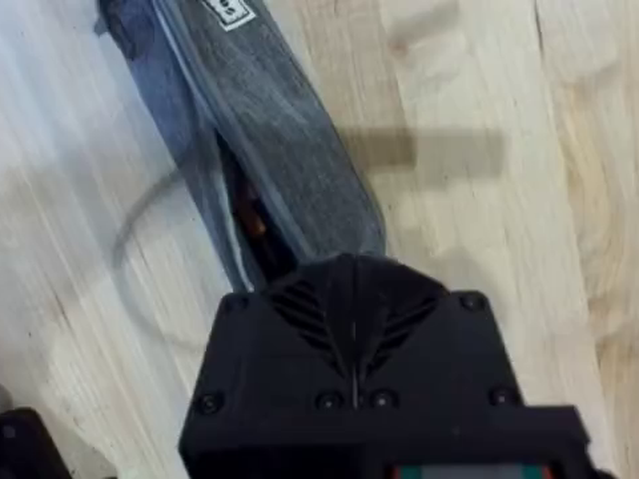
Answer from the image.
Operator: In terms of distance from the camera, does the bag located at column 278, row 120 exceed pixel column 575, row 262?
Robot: nope
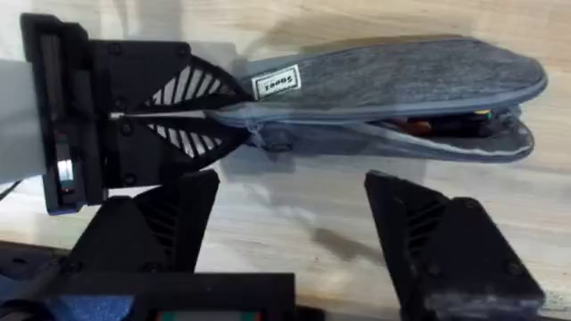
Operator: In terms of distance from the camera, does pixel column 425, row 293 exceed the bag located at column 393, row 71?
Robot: nope
